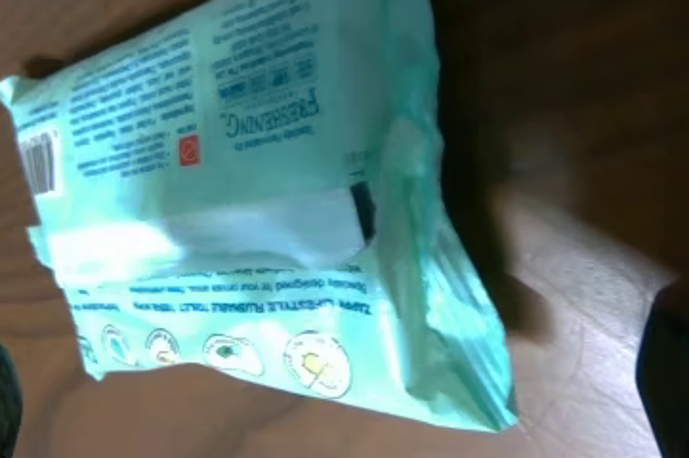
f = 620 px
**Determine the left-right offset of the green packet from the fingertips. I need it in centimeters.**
1.2 cm to the left

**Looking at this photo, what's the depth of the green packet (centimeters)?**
10.6 cm

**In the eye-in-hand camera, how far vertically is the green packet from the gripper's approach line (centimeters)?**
1.4 cm up

